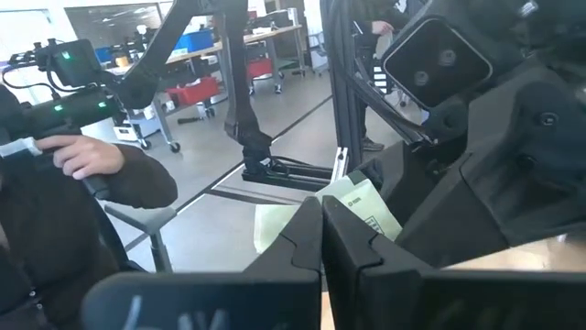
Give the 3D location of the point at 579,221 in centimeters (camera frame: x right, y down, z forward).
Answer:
(10.4, 2.1, 10.6)

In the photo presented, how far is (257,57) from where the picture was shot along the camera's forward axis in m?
5.28

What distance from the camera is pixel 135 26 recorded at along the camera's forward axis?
433.8 centimetres

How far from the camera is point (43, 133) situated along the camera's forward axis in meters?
0.41

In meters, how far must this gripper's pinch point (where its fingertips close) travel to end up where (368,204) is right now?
0.03

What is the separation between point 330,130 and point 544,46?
10.840 feet

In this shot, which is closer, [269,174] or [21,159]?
[21,159]

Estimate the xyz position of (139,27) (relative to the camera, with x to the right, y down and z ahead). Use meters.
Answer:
(-2.220, -2.018, 4.370)

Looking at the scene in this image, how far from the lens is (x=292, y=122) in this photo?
3726mm

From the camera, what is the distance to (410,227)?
108mm

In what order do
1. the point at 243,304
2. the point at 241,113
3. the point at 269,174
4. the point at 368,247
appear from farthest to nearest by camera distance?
the point at 269,174 > the point at 241,113 > the point at 368,247 > the point at 243,304

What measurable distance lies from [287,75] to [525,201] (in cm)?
588.1

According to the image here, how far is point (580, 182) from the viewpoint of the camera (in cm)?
10.9

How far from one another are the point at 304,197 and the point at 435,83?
6.816 feet

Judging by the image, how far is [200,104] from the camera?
179.42 inches

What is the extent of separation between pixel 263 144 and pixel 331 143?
2.46m

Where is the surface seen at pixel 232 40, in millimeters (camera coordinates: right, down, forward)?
(-113, -240, 580)

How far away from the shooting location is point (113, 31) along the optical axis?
416.6cm

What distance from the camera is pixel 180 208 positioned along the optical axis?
2.38 metres

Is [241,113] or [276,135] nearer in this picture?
[241,113]

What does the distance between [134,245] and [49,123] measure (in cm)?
186.8

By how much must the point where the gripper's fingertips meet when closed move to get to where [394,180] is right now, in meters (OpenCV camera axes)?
(0.044, -0.010, 0.047)

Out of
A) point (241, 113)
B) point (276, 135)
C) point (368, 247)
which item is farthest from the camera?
point (276, 135)

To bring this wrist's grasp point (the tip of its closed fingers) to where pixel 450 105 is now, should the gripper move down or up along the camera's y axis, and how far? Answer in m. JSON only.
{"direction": "up", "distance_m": 0.051}

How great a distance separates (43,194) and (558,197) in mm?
588

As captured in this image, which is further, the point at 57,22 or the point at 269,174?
the point at 57,22

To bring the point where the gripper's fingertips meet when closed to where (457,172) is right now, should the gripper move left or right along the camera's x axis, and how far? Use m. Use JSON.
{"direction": "right", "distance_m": 0.052}
